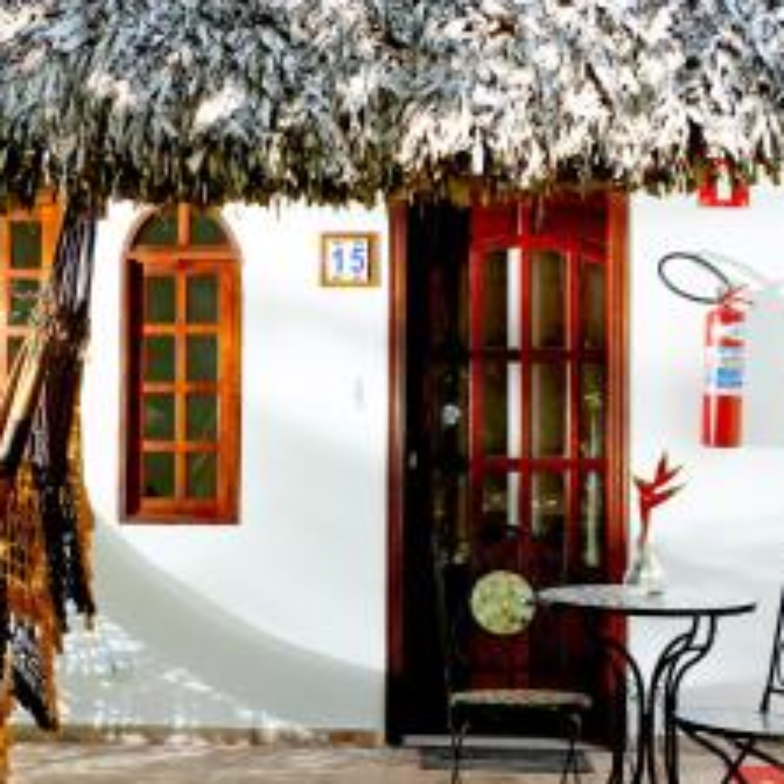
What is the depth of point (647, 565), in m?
5.098
